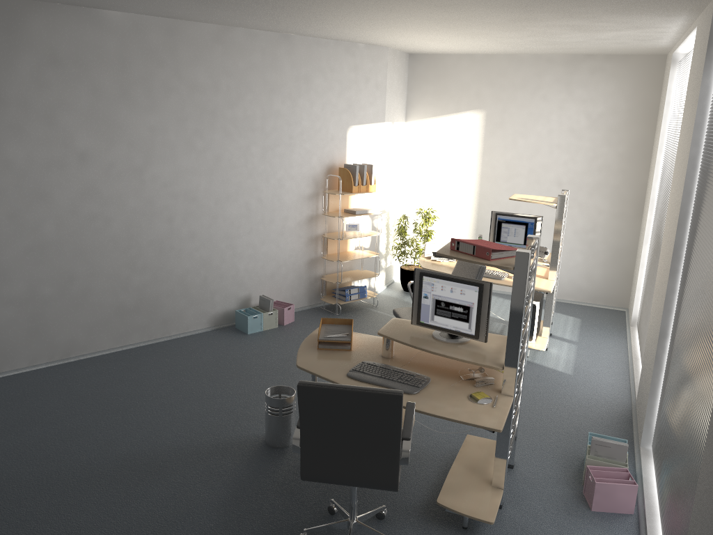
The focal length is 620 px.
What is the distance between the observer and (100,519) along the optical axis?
3.45 m

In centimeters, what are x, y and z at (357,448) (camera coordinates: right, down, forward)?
(0, 87, 295)

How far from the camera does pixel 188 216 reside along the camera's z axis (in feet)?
19.6

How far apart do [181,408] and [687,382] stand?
136 inches

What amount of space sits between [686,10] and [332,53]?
361cm

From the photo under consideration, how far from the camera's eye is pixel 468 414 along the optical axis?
3.25 meters

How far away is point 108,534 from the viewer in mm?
3326

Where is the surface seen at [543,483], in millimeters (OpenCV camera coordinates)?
(1196, 1379, 3951)

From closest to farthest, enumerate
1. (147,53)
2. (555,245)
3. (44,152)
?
(44,152) < (147,53) < (555,245)

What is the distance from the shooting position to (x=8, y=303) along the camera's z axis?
509 centimetres

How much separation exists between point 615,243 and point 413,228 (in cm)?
246

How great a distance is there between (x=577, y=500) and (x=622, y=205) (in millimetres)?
4565

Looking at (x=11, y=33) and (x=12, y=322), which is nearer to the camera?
(x=11, y=33)

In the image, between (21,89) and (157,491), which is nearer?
(157,491)

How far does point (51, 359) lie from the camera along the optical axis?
542 cm

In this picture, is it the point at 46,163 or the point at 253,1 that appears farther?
the point at 46,163

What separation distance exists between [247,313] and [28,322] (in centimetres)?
208

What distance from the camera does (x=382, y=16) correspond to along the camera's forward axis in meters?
4.88

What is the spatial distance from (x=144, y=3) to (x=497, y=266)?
340 cm

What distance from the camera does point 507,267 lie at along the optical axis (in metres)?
3.34

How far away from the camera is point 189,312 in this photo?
6.21m

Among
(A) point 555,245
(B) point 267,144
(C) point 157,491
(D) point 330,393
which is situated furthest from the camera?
(B) point 267,144

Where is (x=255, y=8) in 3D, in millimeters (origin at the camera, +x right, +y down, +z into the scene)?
(-773, -1979, 4711)
